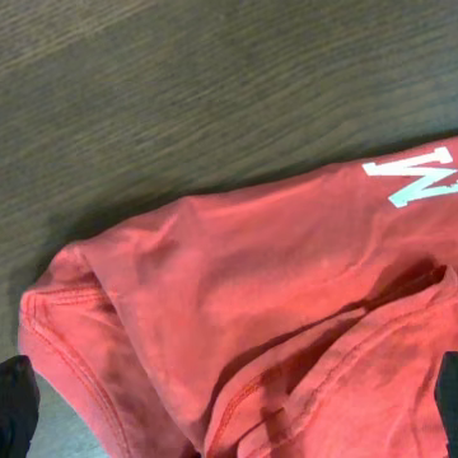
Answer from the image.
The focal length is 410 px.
The hand-frame displacement from the fingertips to the white printed letter is four inches right, zero inches up and five inches forward.
